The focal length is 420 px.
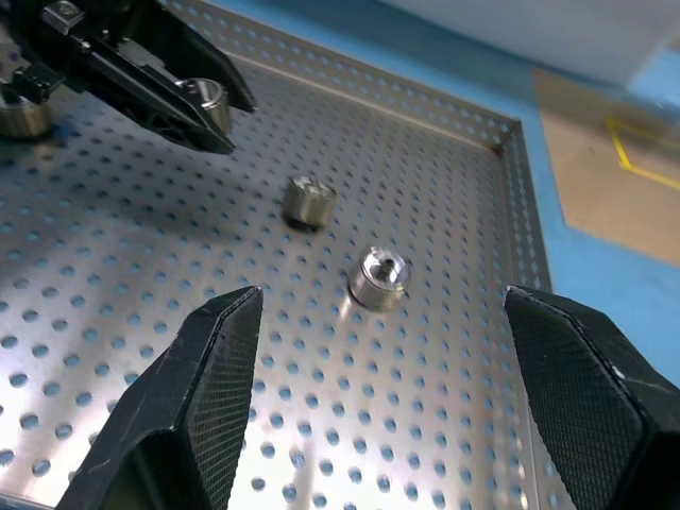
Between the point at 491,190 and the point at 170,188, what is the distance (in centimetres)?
29.9

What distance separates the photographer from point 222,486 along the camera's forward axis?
0.071m

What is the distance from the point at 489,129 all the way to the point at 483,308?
9.20 inches

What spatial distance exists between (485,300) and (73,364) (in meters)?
0.271

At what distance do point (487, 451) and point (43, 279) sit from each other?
27.1 centimetres

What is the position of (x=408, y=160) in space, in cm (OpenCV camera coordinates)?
(7.2, -9.1, 40.9)

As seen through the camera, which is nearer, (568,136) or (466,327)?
(466,327)

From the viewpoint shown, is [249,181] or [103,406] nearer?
[103,406]

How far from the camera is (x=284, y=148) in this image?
1.200ft

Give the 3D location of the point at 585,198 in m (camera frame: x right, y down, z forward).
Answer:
(0.274, -0.061, 0.454)

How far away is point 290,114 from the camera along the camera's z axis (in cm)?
40.2

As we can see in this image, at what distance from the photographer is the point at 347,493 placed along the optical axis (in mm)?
208

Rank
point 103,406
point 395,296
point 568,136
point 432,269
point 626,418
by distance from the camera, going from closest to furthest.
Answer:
1. point 626,418
2. point 103,406
3. point 395,296
4. point 432,269
5. point 568,136

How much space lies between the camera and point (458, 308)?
30.7cm

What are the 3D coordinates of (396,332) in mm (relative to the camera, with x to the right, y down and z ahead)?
(41, 52, 279)

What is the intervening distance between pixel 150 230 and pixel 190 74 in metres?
0.102

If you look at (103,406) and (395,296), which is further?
(395,296)

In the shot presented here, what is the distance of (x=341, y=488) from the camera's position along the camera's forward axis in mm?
209

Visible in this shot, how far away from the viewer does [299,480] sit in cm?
20.6

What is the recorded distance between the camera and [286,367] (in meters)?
0.240

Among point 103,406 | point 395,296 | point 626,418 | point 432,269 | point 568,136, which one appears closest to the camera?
point 626,418

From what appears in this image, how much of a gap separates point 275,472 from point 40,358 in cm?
12.9

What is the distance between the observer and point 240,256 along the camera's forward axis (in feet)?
0.920
